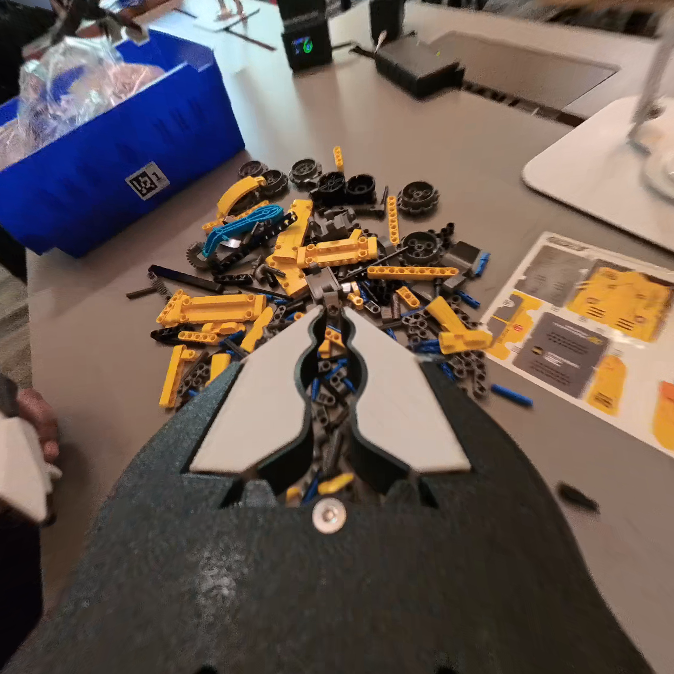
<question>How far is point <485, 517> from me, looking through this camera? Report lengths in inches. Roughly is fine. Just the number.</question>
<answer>2</answer>
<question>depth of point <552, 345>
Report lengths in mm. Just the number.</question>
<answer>194</answer>
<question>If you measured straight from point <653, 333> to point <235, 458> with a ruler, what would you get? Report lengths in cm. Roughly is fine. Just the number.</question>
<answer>26</answer>
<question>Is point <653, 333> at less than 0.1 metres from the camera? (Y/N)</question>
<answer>N</answer>
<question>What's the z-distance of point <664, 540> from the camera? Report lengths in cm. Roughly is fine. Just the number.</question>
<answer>14</answer>
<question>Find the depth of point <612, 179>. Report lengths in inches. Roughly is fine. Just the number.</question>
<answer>10</answer>
